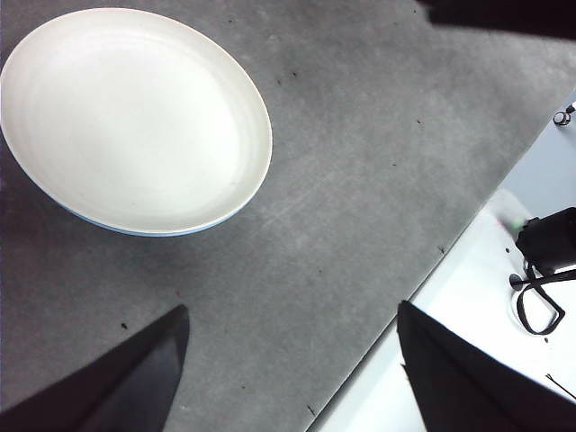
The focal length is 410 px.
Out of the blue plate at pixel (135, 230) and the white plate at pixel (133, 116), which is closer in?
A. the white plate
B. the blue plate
B
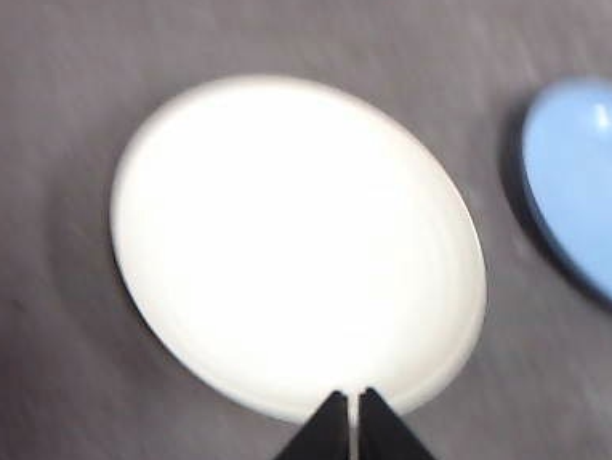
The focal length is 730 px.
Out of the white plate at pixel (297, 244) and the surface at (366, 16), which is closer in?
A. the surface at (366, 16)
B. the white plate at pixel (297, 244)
B
